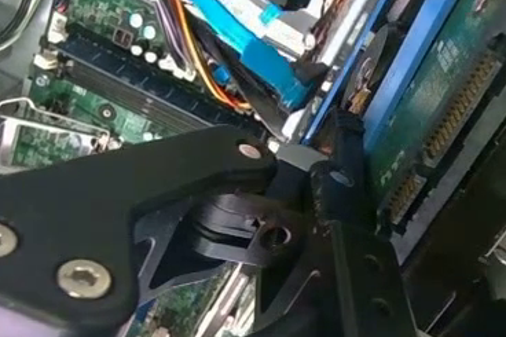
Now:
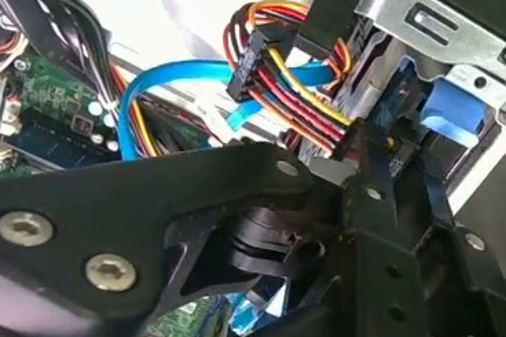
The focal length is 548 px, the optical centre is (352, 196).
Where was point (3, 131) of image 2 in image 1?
[51, 39]
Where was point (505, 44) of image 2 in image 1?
out of view
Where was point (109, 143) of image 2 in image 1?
[147, 55]
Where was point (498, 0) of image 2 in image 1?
out of view
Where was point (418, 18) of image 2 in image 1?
out of view
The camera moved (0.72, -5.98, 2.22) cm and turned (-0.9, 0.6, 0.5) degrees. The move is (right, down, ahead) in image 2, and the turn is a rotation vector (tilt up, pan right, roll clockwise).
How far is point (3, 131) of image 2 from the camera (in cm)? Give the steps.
Match in image 1: (51, 39)
Lens distortion: small
Corrected for the turn = (51, 39) rotated by (0.9, -0.6, -0.5) degrees = (41, 31)
Shift in y = 31 - 131 = -100 px
Pixels from centre = 31 - 196 = -165 px
Depth = (focal length * move down - pixels from centre * move ahead) / shift = (548 * (-5.98) - (-165) * 2.22) / (-100) = (-3277.04 - (-366.3)) / (-100) = -2910.74 / (-100) = 29.1 cm
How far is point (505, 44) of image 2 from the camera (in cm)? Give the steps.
Match in image 1: out of view, so can't triangulate
Estimated depth ≈ 12.5 cm
